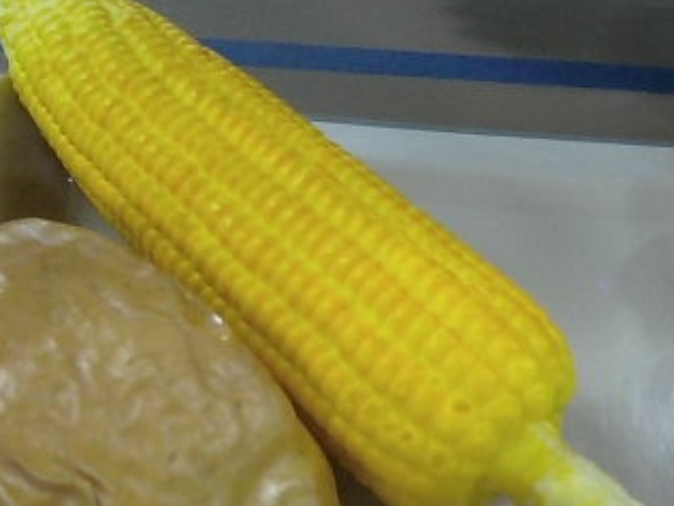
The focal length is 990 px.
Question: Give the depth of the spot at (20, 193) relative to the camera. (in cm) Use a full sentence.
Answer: From where the picture was taken, the spot at (20, 193) is about 24.8 centimeters away.

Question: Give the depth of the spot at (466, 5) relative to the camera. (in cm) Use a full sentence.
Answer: From where the picture was taken, the spot at (466, 5) is about 29.6 centimeters away.

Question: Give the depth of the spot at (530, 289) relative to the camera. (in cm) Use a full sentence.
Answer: From where the picture was taken, the spot at (530, 289) is about 23.9 centimeters away.

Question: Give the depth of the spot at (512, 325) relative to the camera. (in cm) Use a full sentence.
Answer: From where the picture was taken, the spot at (512, 325) is about 18.2 centimeters away.

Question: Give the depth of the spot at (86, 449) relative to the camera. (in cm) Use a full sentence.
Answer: From where the picture was taken, the spot at (86, 449) is about 16.2 centimeters away.

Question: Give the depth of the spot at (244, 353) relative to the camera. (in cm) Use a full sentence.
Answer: From where the picture was taken, the spot at (244, 353) is about 18.0 centimeters away.

